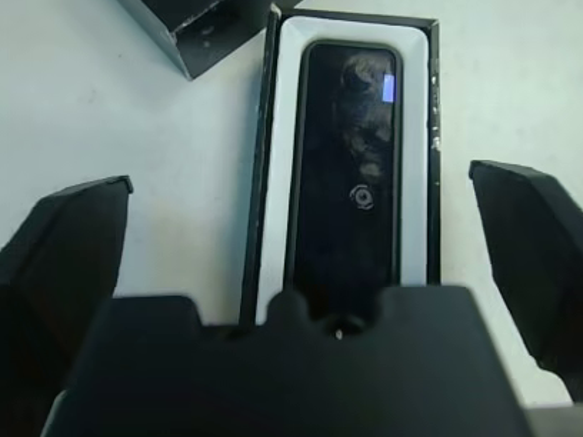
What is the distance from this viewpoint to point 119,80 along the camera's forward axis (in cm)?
13.6

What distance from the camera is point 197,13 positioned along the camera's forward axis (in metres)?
0.11

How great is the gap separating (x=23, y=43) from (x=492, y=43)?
157 mm

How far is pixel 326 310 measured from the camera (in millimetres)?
106

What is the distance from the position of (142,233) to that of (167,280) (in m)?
0.02

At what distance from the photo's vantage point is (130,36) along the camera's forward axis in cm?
13.8

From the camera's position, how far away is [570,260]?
7.6cm

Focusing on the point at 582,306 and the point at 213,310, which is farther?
the point at 213,310

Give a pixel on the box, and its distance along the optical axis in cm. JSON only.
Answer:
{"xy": [266, 194], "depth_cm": 10.9}

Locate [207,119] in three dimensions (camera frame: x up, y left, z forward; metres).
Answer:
(0.032, 0.027, 0.135)

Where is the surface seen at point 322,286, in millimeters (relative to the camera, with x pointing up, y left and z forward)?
(-17, -8, 107)

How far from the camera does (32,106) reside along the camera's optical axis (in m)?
0.13

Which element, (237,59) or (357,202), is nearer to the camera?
(357,202)

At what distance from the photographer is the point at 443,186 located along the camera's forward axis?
0.436 feet

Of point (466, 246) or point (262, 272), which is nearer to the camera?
point (262, 272)

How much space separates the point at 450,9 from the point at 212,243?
0.373 ft

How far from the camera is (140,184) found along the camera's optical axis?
13.1cm

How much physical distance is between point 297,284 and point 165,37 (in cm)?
7.9
